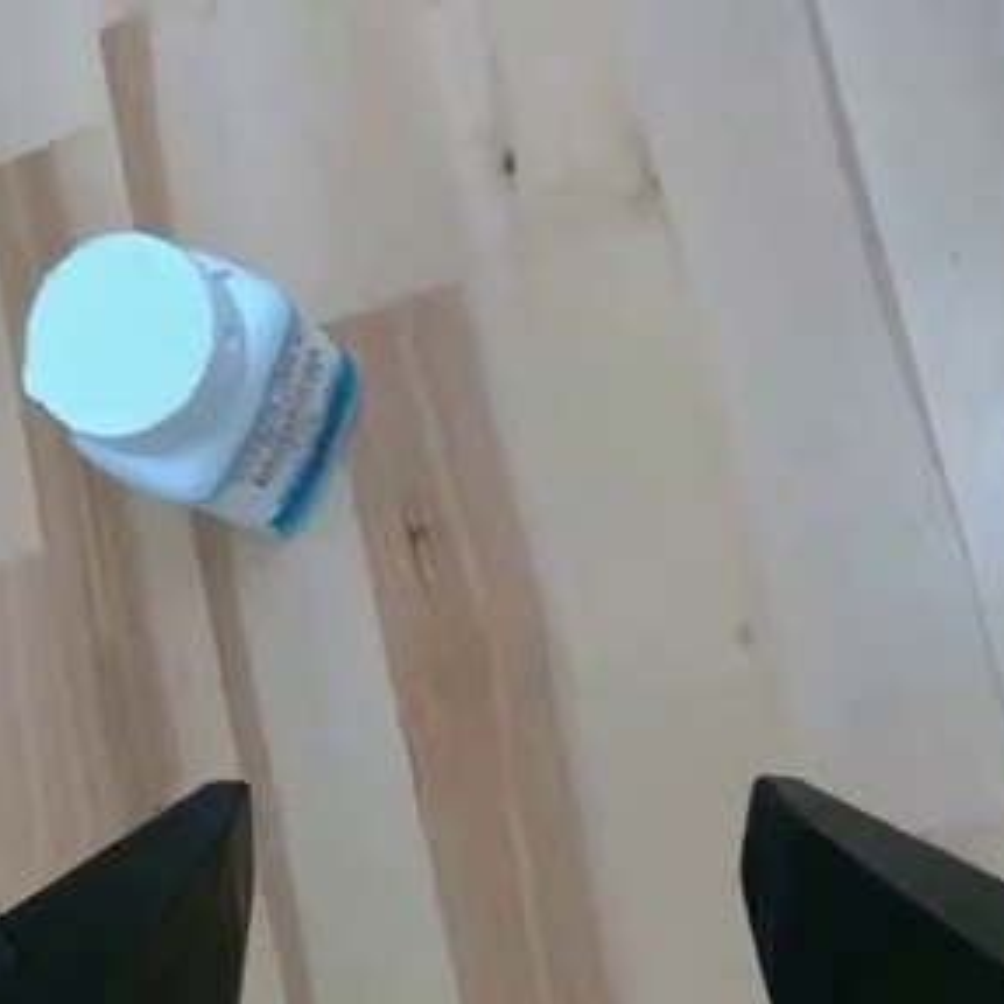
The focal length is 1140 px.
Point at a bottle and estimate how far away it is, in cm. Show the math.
Pixel: (194, 383)
Edges: (136, 483), (242, 270)
Span in pixels = √((242 - 136)² + (483 - 270)²) = 238 px
True span ≈ 4.7 cm
Depth = focal length · true span / span in pixels = 1140 · 4.7 / 238 = 22.5 cm
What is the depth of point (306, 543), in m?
0.288
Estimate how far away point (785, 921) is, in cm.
9.7
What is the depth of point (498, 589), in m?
0.275
